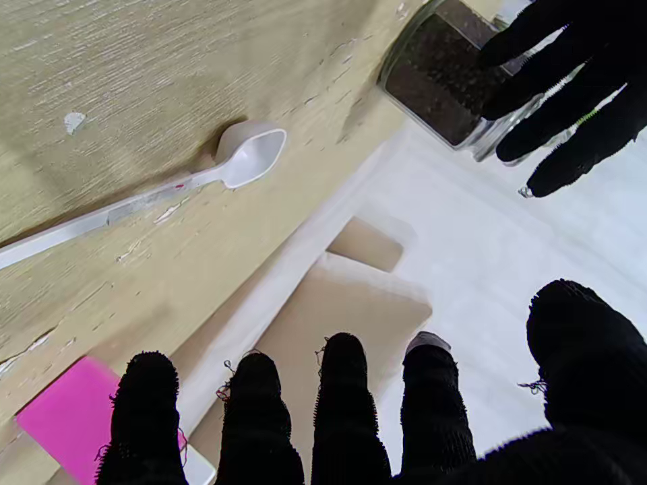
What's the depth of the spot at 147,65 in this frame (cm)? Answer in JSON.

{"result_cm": 14.1}

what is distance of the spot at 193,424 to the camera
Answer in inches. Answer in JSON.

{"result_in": 20.6}

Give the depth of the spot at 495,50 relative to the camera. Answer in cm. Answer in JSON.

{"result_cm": 24.8}

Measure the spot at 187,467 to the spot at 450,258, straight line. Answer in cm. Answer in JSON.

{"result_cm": 54.4}

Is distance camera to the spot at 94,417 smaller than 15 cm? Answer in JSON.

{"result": false}

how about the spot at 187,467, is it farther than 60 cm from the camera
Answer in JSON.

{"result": false}

